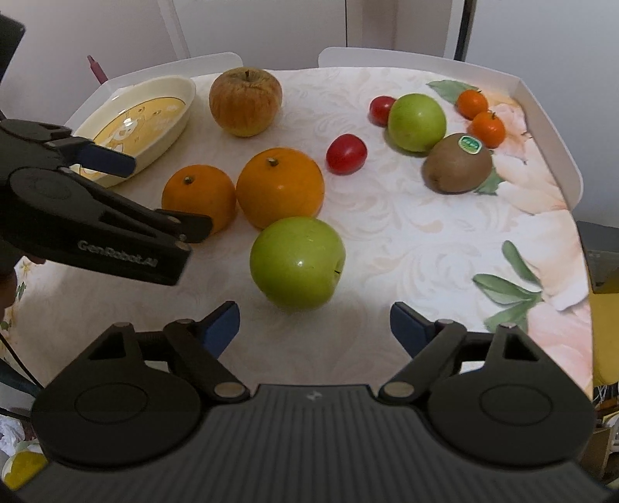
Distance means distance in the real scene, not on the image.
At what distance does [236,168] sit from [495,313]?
0.787 feet

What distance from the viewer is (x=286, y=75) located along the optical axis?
0.33 metres

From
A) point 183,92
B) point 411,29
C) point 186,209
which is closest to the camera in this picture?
point 186,209

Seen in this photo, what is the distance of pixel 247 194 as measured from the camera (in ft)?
0.61

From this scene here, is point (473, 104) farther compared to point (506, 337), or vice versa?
point (473, 104)

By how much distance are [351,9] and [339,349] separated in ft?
3.96

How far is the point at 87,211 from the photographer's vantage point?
84mm

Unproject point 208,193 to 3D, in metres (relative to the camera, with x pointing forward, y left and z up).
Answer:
(0.187, 0.071, 0.030)

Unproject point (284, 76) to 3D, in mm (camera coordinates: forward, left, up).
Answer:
(331, 37, 208)

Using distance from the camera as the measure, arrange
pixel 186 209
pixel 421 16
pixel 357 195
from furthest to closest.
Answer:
pixel 421 16
pixel 357 195
pixel 186 209

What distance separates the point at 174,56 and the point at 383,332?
4.927ft

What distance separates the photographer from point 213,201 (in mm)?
189

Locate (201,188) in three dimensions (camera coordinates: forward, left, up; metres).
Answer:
(0.186, 0.076, 0.034)

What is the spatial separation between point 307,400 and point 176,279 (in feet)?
0.26

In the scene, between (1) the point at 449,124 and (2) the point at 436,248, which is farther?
(1) the point at 449,124

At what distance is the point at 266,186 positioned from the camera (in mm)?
177

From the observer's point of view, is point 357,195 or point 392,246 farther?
point 357,195

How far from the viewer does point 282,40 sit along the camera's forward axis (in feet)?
3.41

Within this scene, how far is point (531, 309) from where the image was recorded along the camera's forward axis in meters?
0.16

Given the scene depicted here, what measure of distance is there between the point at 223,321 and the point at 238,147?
0.663 ft

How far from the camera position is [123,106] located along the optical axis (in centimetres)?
32.4

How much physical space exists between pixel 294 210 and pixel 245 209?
0.04 metres

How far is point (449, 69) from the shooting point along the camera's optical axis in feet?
0.95
